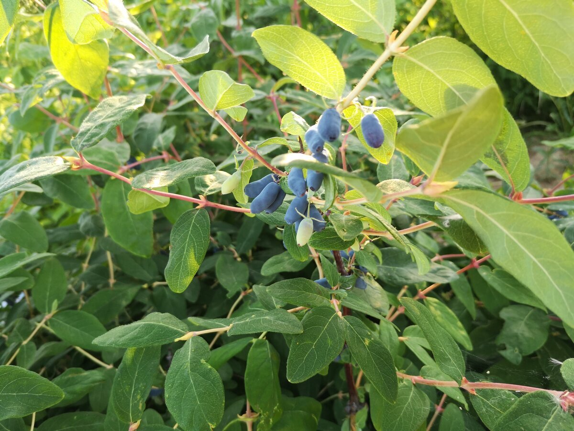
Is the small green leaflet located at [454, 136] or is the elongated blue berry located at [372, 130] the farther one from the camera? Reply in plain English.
The more distant is the elongated blue berry.

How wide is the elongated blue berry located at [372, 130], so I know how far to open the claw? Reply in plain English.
That'd be about 1.0 centimeters.

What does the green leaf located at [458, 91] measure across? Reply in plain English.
Around 3.5 centimeters across.

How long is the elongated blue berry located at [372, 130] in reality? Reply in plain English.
That's around 1.7 centimeters.

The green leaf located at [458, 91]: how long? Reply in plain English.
Best guess, 8.4 centimeters.

